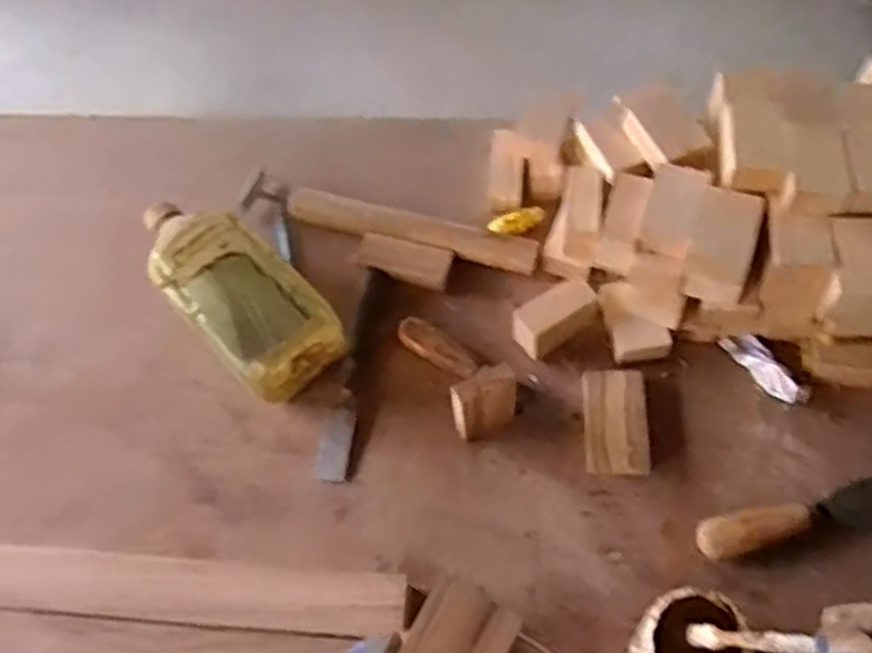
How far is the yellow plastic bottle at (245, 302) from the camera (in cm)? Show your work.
Endpoints: (161, 202), (316, 378)
True size ~ 19.6 cm
Apparent size = sqrt((316 - 161)**2 + (378 - 202)**2) = 235 px
Focal length ~ 850 px
Depth = focal length * true size / apparent size = 850 * 19.6 / 235 = 70.9 cm
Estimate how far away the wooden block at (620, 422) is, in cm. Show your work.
Endpoints: (614, 369), (618, 475)
True size ~ 8.4 cm
Apparent size = sqrt((618 - 614)**2 + (475 - 369)**2) = 106 px
Depth = focal length * true size / apparent size = 850 * 8.4 / 106 = 67.4 cm
